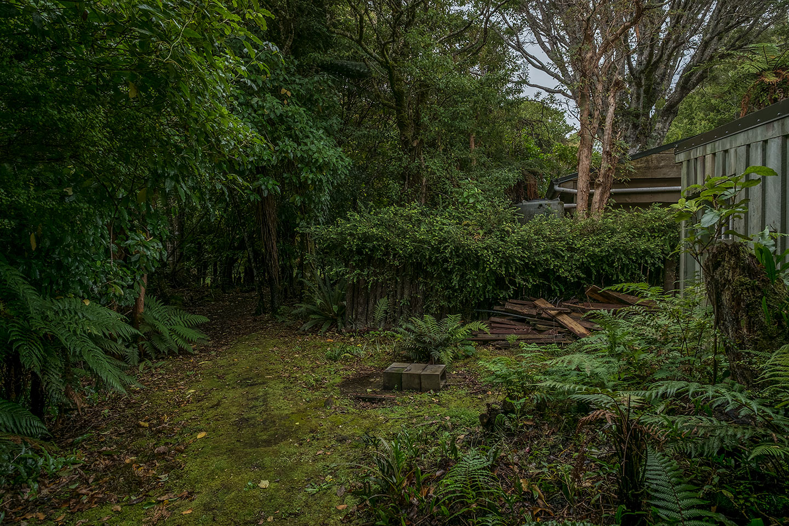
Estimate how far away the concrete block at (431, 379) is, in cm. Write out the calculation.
Endpoints: (433, 364), (433, 390)
True span ≈ 26.2 cm
Apparent span = 390 - 364 = 26 px
Focal length ≈ 410 px
Distance = focal length · true span / apparent span = 410 · 26.2 / 26 = 413.2 cm
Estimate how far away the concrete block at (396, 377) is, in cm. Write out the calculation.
Endpoints: (383, 389), (410, 364)
True span ≈ 38.0 cm
Apparent span = √((410 - 383)² + (389 - 364)²) = 37 px
Distance = focal length · true span / apparent span = 410 · 38.0 / 37 = 421.1 cm
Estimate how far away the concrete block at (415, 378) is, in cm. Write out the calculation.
Endpoints: (414, 363), (414, 390)
True span ≈ 27.5 cm
Apparent span = 390 - 363 = 27 px
Distance = focal length · true span / apparent span = 410 · 27.5 / 27 = 417.6 cm
